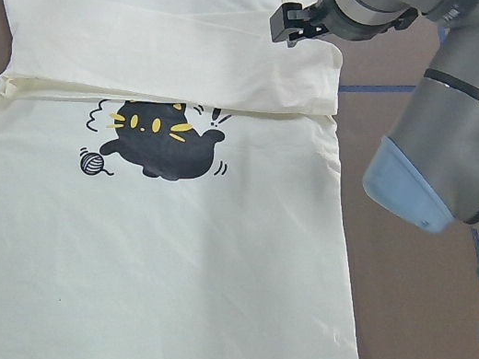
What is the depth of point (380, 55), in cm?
92.6
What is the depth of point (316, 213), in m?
0.834
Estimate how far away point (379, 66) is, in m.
0.917
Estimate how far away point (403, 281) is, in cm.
80.6
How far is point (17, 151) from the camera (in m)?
0.861
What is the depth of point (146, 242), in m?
0.819
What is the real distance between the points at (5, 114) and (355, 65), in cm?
49.2
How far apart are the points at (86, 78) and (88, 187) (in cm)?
15.5
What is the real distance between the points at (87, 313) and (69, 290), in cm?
3.7
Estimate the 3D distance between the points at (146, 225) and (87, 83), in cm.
21.7
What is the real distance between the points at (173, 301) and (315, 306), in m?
0.175
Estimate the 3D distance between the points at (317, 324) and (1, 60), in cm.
55.4
